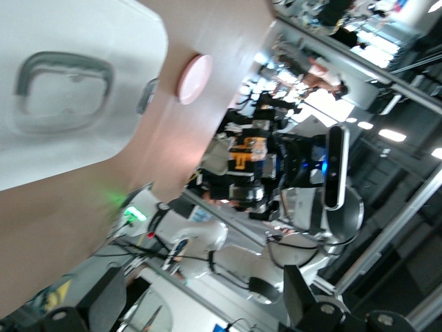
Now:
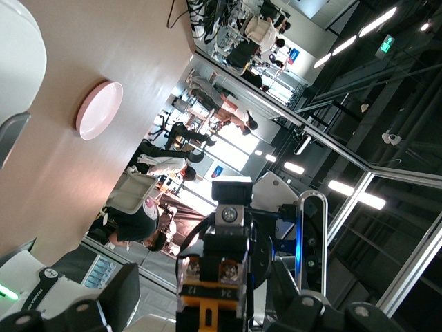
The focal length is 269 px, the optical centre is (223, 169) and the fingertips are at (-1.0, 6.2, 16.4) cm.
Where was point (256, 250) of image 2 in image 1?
[289, 159]
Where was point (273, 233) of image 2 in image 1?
[309, 155]
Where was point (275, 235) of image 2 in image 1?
[311, 157]
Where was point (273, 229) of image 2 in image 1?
[309, 152]
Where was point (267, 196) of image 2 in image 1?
[308, 130]
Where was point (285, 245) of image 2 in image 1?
[320, 164]
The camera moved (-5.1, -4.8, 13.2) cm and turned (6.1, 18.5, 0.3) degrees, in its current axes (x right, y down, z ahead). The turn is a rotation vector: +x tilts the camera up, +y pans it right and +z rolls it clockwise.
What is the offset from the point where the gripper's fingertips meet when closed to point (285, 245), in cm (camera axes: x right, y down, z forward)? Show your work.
In image 1: (320, 164)
Lens distortion: small
Corrected for the turn = (320, 164) rotated by (-6.1, -18.5, -0.3) degrees = (229, 192)
Disparity in x = 229 - 285 = -56 px
Pixels from centre = 229 - 223 = 6 px
Depth = (focal length · move right - pixels from centre · move ahead) / disparity = (269 · (-5.1) - 6 · 13.2) / (-56) = (-1371.9 - 79.2) / (-56) = -1451.1 / (-56) = 25.9 cm
Right of the camera = (x - centre x) · depth / focal length = (285 - 223) · 25.9 / 269 = 6.0 cm
Down from the camera = (y - centre y) · depth / focal length = (245 - 169) · 25.9 / 269 = 7.3 cm
Offset = (right, down, depth) - fingertips = (6.0, 7.3, 25.9) - (-1.0, 6.2, 16.4) = (7.0, 1.1, 9.5) cm
Between the fingers? no
